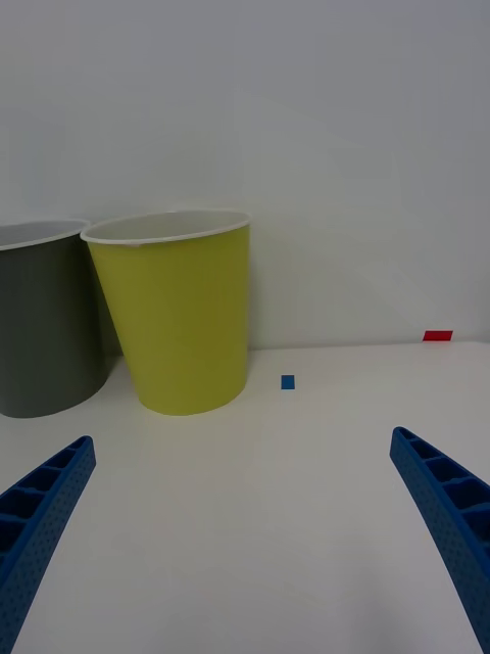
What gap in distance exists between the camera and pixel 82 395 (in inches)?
21.50

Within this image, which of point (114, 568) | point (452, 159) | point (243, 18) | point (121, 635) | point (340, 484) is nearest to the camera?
point (121, 635)

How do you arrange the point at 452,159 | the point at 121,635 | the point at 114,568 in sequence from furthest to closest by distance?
1. the point at 452,159
2. the point at 114,568
3. the point at 121,635

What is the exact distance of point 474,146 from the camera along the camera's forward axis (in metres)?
0.528

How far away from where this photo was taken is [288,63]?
0.497m

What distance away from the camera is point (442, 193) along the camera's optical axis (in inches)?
21.83

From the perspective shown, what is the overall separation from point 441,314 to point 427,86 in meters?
0.320

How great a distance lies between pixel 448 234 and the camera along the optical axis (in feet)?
1.895

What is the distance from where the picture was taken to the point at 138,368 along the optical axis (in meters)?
0.494

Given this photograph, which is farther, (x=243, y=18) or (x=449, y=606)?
(x=243, y=18)

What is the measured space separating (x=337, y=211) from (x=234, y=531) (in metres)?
0.435

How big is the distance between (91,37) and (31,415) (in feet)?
1.590

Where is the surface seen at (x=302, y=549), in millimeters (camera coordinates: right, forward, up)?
(51, 327, -180)

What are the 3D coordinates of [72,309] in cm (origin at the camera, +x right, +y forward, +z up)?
(-20.9, 50.0, 2.6)

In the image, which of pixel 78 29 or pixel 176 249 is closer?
pixel 176 249

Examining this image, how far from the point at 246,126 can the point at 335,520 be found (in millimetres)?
478

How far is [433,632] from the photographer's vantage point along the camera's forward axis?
26.5cm

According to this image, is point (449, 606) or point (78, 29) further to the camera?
point (78, 29)

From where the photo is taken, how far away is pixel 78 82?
514 mm

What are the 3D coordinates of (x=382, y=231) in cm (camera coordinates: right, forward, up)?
(20.5, 58.0, 14.2)

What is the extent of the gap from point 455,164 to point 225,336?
391 millimetres

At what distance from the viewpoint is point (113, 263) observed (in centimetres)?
41.9

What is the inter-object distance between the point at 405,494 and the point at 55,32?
0.659m
